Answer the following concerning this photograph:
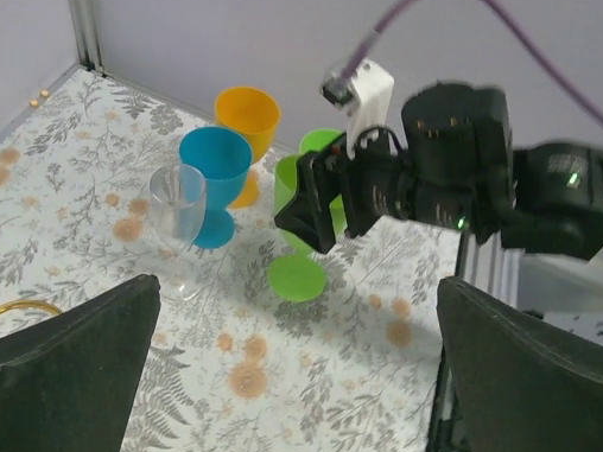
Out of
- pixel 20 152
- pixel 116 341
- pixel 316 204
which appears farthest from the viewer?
pixel 20 152

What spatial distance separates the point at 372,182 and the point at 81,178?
471 millimetres

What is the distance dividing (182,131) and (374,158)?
0.47m

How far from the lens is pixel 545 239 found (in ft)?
1.07

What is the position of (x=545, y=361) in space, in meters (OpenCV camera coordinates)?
(0.044, 0.024, 0.082)

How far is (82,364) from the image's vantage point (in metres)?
0.10

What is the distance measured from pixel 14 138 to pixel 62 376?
723 millimetres

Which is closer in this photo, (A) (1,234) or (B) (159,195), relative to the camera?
(B) (159,195)

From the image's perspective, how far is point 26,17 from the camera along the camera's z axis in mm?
660

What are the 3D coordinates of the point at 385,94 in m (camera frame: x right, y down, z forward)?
(0.070, -0.110, 0.385)

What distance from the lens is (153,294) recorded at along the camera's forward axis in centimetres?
14.5

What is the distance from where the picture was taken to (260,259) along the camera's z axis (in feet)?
2.18

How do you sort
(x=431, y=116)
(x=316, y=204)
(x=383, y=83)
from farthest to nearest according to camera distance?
1. (x=316, y=204)
2. (x=383, y=83)
3. (x=431, y=116)

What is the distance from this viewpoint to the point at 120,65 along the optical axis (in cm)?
83.0

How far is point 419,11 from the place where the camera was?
0.59m

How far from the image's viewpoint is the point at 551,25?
0.55 metres

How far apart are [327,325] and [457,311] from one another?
51.3 cm

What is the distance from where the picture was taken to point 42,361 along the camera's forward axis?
84 millimetres

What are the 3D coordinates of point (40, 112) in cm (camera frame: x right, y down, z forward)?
(-40.8, -17.9, 72.1)

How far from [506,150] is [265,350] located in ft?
1.31

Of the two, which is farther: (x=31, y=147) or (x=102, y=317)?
(x=31, y=147)

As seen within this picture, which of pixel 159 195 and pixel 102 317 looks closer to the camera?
pixel 102 317

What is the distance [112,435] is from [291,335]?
0.51 metres
